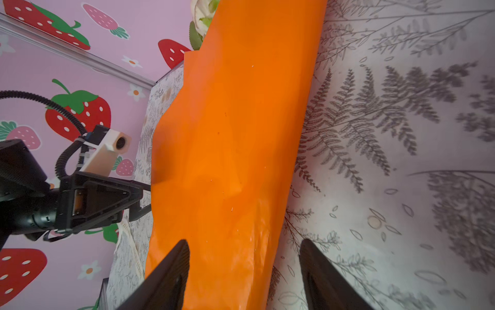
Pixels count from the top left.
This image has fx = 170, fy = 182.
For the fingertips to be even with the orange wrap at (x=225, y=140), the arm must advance 4 in.
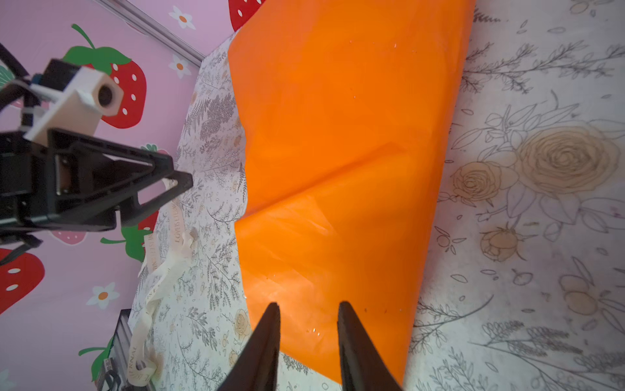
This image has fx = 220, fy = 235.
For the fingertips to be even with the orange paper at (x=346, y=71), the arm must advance 6 in.
